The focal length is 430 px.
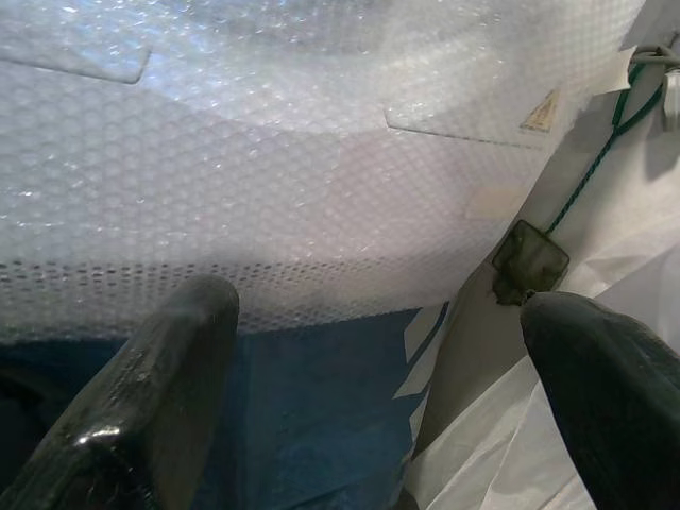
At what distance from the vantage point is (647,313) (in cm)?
36.9

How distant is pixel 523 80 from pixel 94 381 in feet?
1.09

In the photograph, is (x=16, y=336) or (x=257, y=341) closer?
(x=16, y=336)

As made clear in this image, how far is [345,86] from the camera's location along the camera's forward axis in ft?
0.85

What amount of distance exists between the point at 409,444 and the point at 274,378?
270mm

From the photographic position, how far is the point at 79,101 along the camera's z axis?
203 mm

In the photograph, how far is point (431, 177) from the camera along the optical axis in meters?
0.34

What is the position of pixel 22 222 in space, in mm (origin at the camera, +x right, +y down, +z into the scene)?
(-170, -18, 226)

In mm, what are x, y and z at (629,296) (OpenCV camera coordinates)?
(257, 37, 386)

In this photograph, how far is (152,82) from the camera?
211 millimetres

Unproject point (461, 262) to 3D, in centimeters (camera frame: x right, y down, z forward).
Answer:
(12.0, 0.8, 44.1)

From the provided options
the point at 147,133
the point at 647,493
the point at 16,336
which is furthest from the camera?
the point at 16,336

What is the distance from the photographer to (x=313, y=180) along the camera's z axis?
283 millimetres

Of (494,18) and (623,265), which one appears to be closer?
(494,18)

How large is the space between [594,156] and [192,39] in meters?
0.39

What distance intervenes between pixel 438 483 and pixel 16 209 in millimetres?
616

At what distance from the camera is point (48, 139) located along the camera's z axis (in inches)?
8.15

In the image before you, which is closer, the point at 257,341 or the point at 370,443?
the point at 257,341

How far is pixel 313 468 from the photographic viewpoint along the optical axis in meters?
0.46

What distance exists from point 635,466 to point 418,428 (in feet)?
1.78

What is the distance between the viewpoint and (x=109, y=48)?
0.20 metres

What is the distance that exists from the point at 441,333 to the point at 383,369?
93mm

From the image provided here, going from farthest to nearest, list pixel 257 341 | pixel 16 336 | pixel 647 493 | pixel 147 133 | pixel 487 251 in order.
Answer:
1. pixel 487 251
2. pixel 257 341
3. pixel 16 336
4. pixel 147 133
5. pixel 647 493
